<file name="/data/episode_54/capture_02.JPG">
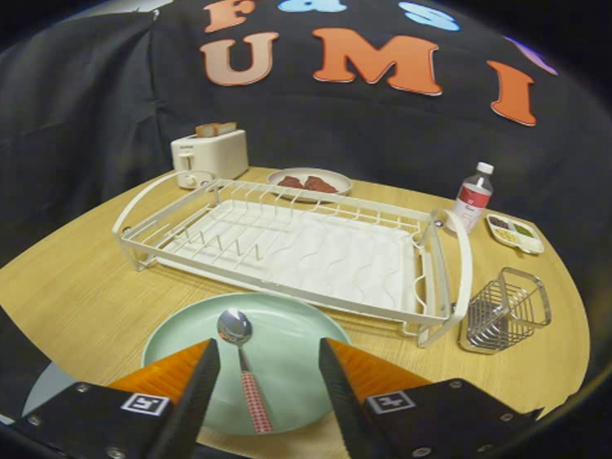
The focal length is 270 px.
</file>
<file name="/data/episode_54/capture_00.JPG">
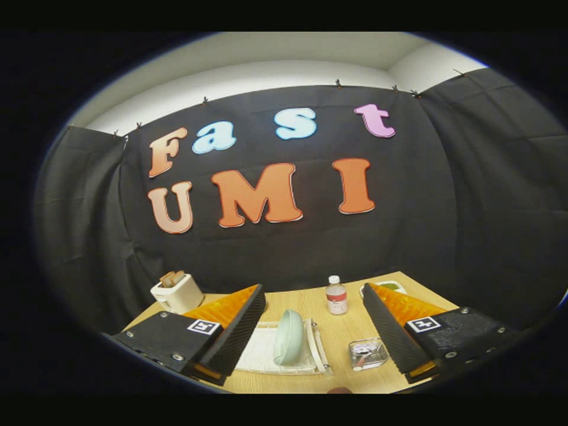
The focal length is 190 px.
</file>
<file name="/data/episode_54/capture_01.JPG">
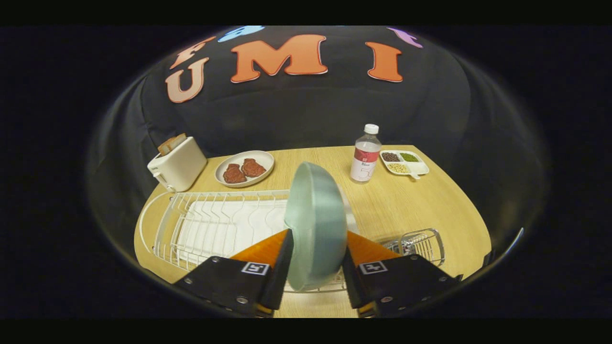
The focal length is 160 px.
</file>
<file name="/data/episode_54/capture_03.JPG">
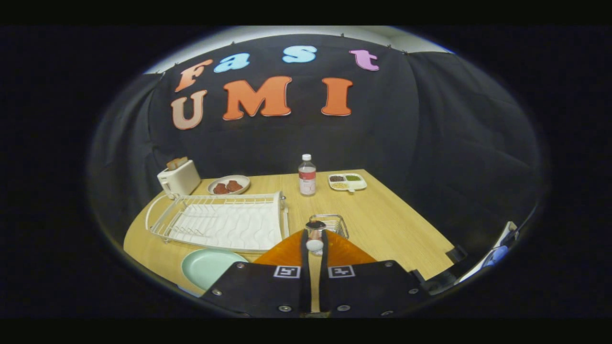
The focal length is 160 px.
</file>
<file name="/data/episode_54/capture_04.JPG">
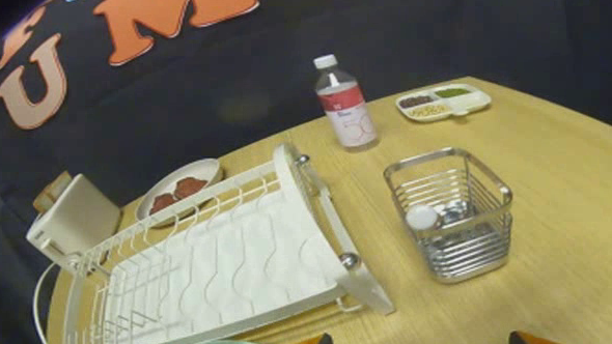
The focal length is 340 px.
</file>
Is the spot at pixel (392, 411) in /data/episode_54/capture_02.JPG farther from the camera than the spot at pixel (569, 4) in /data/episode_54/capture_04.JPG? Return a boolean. false
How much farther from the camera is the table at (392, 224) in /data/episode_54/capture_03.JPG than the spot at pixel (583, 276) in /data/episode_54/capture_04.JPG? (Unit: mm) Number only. 205
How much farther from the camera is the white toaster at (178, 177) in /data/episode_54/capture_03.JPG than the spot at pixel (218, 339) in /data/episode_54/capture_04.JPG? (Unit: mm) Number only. 238
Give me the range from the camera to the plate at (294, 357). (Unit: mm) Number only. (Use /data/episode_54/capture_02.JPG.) 230
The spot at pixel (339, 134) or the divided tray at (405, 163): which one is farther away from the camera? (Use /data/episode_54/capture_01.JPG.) spot at pixel (339, 134)
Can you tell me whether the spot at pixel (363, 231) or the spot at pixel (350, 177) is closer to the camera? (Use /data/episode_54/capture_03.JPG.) spot at pixel (363, 231)
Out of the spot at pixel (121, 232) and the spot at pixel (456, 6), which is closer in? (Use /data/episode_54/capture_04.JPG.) spot at pixel (121, 232)
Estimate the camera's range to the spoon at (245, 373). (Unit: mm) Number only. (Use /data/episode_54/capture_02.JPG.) 200
